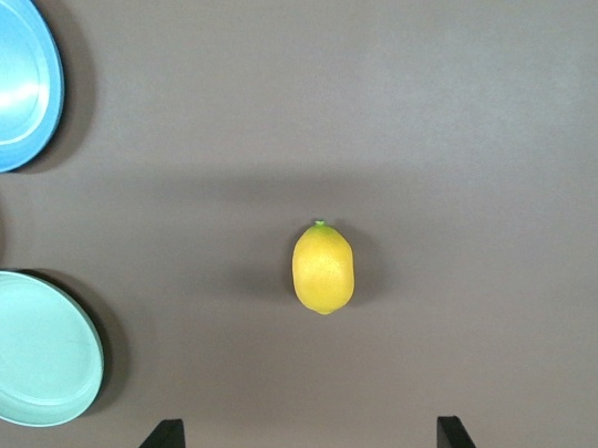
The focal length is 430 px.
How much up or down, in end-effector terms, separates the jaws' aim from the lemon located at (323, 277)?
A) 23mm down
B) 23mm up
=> B
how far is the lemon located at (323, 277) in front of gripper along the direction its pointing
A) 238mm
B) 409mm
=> A
